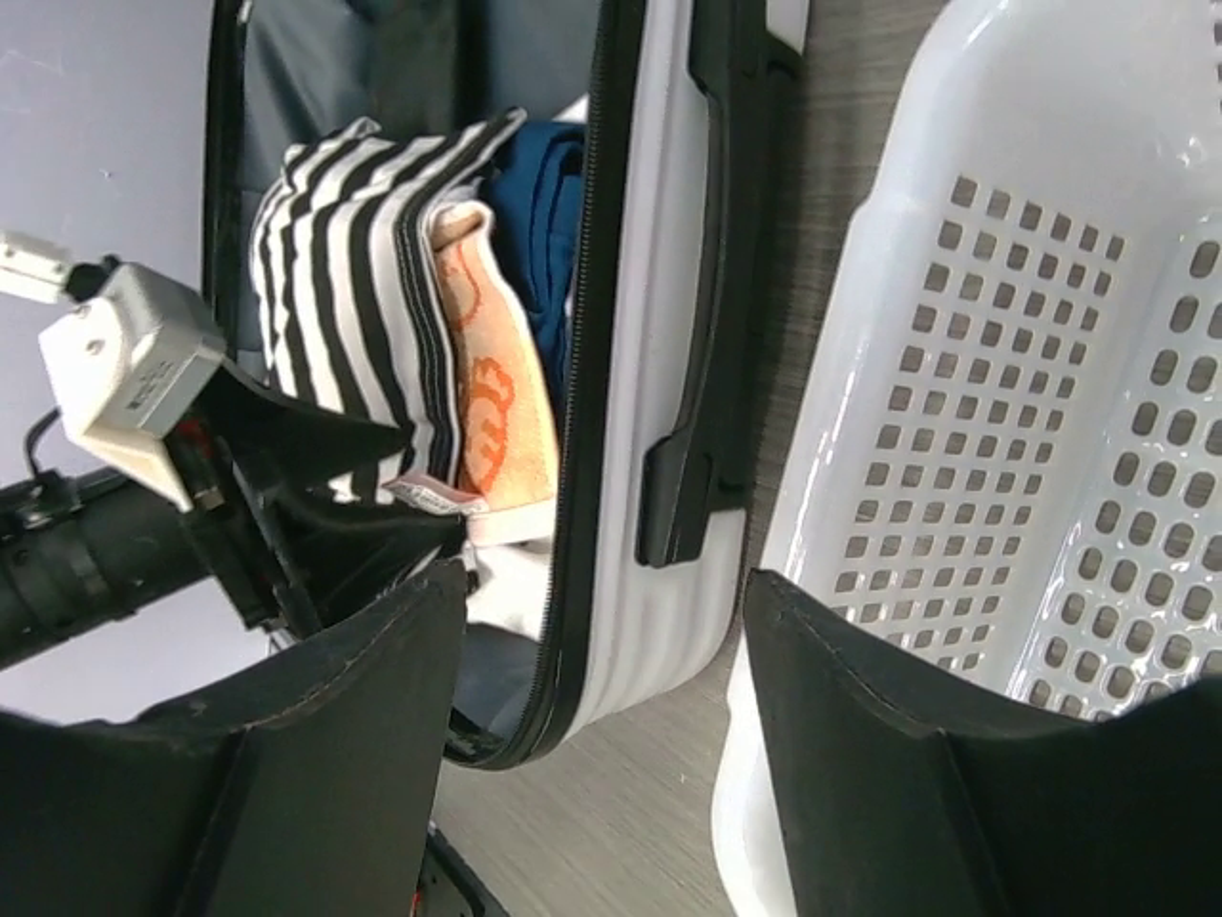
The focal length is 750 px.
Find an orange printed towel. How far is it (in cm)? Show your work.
Location: (510, 449)
Edges: (478, 201), (517, 541)
Size in pixels = sqrt((517 - 478)^2 + (541 - 201)^2) = 342 px
Real size ≈ 14.3 cm
Distance from the camera = focal length * real size / size in pixels = 750 * 14.3 / 342 = 31.4 cm
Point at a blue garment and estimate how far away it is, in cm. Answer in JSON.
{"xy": [531, 199], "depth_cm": 29.1}
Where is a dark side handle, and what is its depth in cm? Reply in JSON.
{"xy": [697, 469], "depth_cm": 25.8}
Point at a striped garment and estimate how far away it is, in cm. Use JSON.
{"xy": [340, 249], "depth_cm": 34.9}
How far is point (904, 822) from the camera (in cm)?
7.1
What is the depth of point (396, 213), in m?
0.32
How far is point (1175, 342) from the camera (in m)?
0.21
